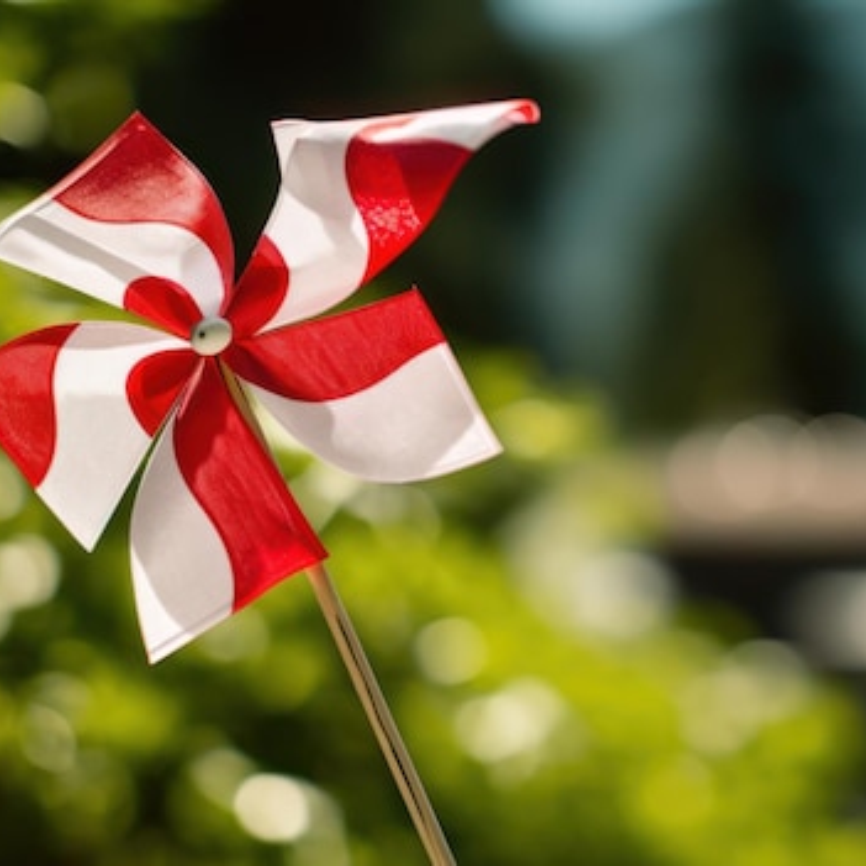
[request] Do you know how wide the red and white pinwheel near 223,346 is?
[reply] approximately 8.1 inches
[request] please estimate depth for the red and white pinwheel near 223,346
[reply] approximately 37.2 inches
